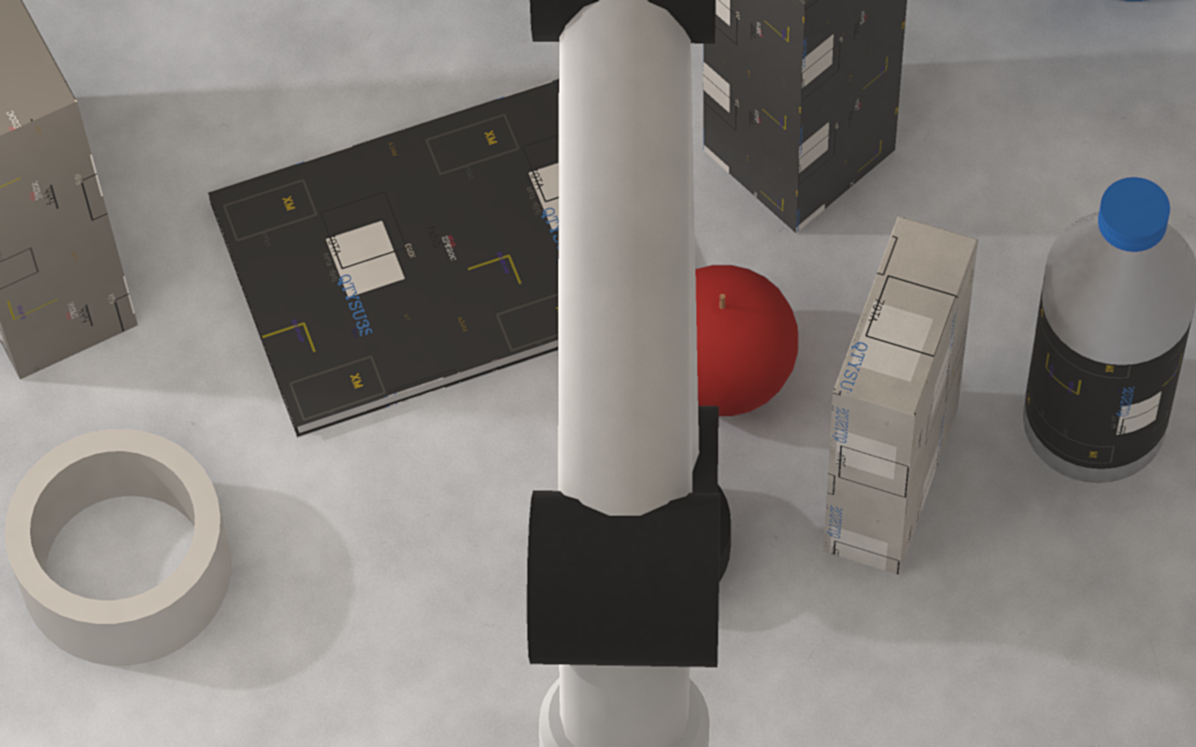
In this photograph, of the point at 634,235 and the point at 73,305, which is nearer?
the point at 634,235

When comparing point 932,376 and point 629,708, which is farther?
point 932,376

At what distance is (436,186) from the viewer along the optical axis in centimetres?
193.8

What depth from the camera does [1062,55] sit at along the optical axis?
6.484 feet

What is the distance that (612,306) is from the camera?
1217 millimetres

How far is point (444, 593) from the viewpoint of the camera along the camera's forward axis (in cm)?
184.9

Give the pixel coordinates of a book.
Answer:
[404,258]

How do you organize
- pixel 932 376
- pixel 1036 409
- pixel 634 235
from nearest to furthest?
1. pixel 634 235
2. pixel 932 376
3. pixel 1036 409

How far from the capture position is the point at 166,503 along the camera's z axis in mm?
1874

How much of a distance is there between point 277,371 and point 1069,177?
1.311 ft

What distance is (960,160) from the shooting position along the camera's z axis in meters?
1.950

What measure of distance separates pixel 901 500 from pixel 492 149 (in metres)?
0.303

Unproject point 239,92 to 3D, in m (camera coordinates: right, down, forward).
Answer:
(-0.179, -0.140, 1.979)

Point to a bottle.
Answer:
(1110, 336)

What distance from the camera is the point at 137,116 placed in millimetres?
1974

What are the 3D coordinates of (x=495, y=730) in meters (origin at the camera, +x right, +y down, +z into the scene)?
(-0.047, 0.164, 1.816)

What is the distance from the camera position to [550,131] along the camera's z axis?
6.399ft

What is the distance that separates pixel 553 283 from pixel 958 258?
251 mm

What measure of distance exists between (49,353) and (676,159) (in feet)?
2.386
